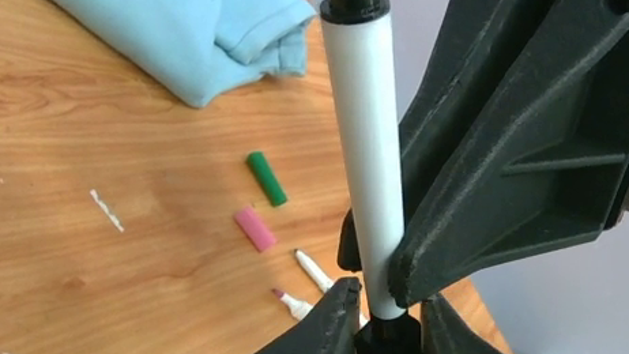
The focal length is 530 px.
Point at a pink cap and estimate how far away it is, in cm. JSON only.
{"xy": [249, 219], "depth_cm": 34.9}
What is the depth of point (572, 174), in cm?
15.0
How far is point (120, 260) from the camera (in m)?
0.269
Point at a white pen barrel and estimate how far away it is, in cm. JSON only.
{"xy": [358, 40], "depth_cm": 7.2}
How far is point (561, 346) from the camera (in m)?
0.645
